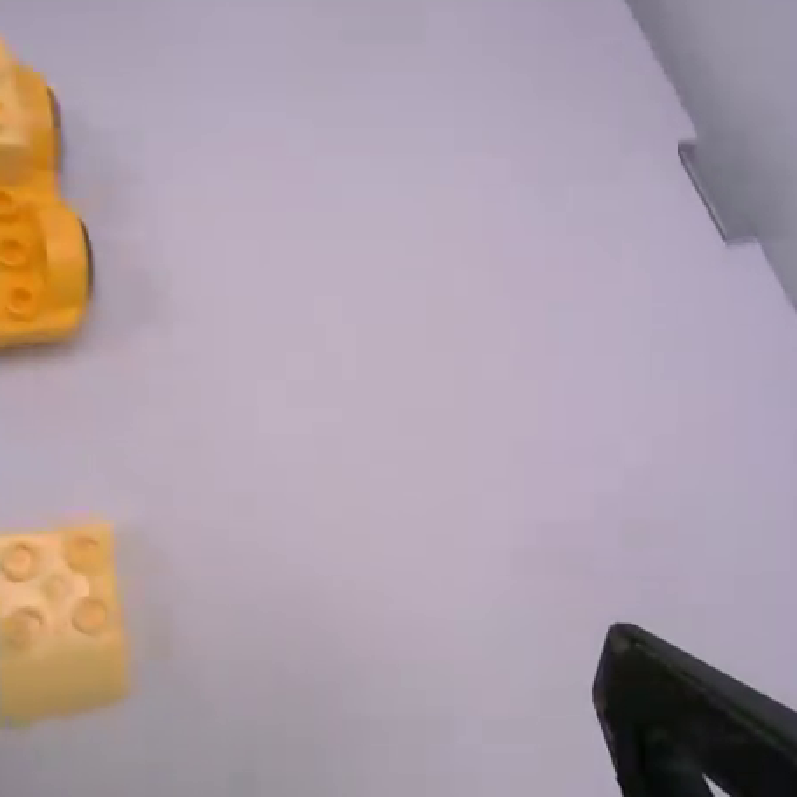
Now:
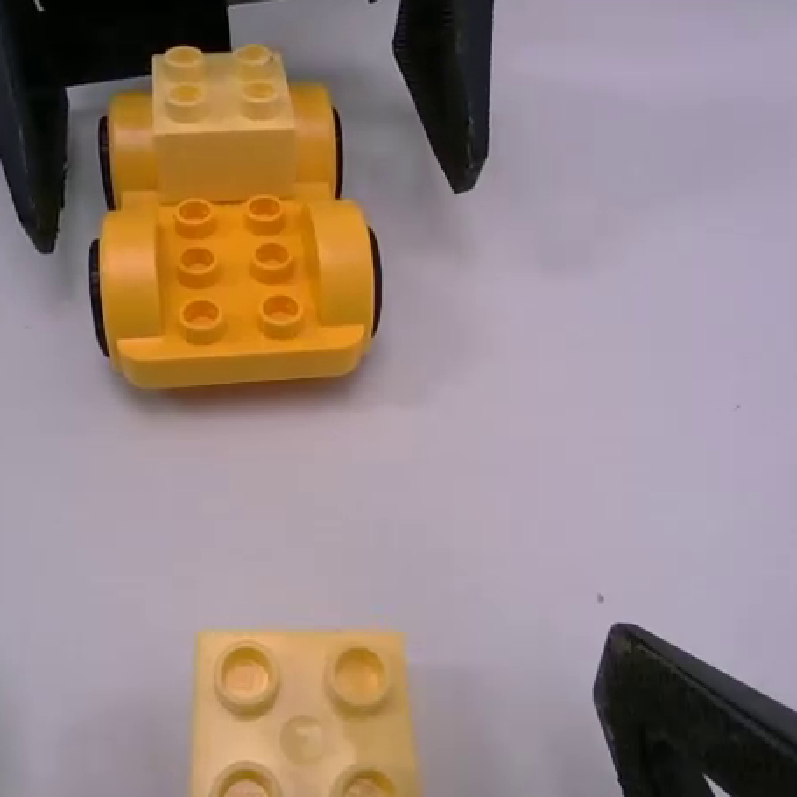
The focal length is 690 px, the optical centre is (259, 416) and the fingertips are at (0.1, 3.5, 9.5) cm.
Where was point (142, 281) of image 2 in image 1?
out of view
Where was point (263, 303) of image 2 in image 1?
[6, 294]
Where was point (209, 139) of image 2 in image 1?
out of view
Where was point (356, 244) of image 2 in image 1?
[74, 243]
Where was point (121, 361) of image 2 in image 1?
out of view
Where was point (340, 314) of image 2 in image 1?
[63, 299]
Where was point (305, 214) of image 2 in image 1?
[33, 212]
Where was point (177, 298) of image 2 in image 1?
out of view
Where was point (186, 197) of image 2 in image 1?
out of view
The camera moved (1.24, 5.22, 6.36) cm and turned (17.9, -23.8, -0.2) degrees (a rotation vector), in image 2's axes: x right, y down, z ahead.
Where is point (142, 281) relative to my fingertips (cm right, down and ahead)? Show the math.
In image 1: out of view, so can't triangulate
Depth ~ 13.6 cm
Right of the camera = (x - centre x) * depth / focal length = (142 - 259) * 13.6 / 690 = -2.3 cm
Down from the camera = (y - centre y) * depth / focal length = (281 - 416) * 13.6 / 690 = -2.7 cm
From the fingertips = (right, down, depth) - fingertips = (-2.3, -2.7, 13.6) - (0.1, 3.5, 9.5) = (-2.4, -6.2, 4.1) cm
Is that point where the fingertips would close? no
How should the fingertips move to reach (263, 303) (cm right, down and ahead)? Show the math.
In image 1: (6, 294)
Lens distortion: small
Without the rotation = (6, 294) rotated by (-17.9, 23.8, 0.2) degrees = (306, 515)
Disparity in y = 515 - 303 = 212 px
Pixels from centre = 515 - 416 = 99 px
Depth = (focal length * move down - pixels from centre * move ahead) / disparity = (690 * 5.22 - 99 * 6.36) / 212 = (3601.8 - 629.64) / 212 = 2972.16 / 212 = 14.0 cm
Right of the camera = (x - centre x) * depth / focal length = (263 - 259) * 14.0 / 690 = 0.1 cm
Down from the camera = (y - centre y) * depth / focal length = (303 - 416) * 14.0 / 690 = -2.3 cm
From the fingertips = (right, down, depth) - fingertips = (0.1, -2.3, 14.0) - (0.1, 3.5, 9.5) = (0.0, -5.8, 4.5) cm
Is that point where the fingertips would close? no
